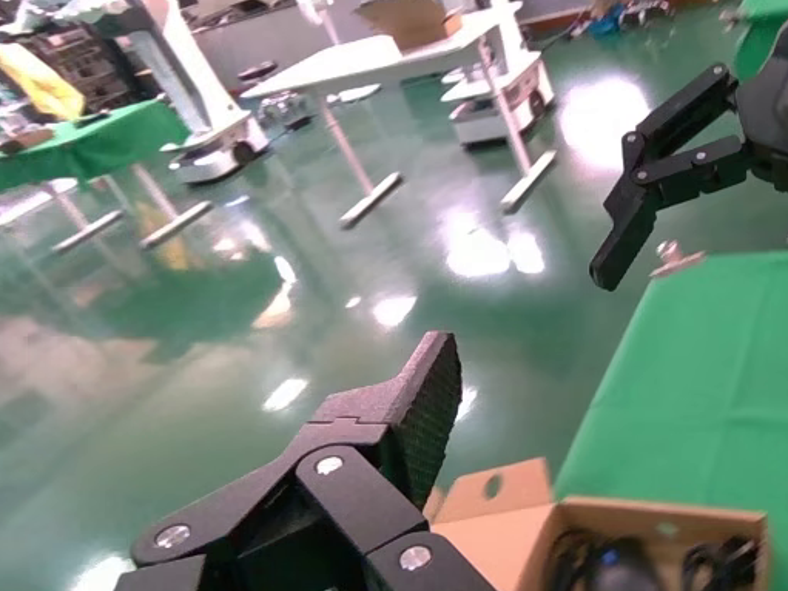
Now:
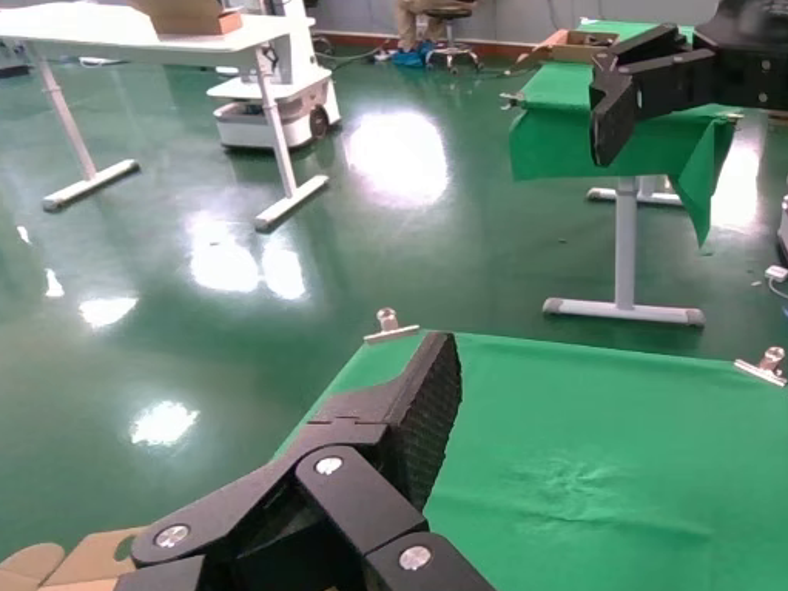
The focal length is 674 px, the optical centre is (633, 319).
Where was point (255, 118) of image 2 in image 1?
[484, 112]
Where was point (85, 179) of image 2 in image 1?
[366, 196]
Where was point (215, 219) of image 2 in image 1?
[468, 210]
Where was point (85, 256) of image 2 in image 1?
[377, 262]
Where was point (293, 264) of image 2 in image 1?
[537, 238]
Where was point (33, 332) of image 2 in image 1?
[350, 333]
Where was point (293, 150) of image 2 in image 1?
[522, 133]
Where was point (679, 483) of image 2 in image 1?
out of view
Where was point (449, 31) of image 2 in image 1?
out of view
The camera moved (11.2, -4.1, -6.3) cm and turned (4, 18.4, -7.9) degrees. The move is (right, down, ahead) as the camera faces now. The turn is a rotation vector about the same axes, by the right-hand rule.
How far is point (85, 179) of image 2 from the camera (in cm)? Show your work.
Match in image 1: (366, 196)
Lens distortion: too large to triangulate
Estimated depth ≈ 299.7 cm
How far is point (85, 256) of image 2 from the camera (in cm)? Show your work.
Match in image 1: (377, 262)
Lens distortion: too large to triangulate
Estimated depth ≈ 245.6 cm
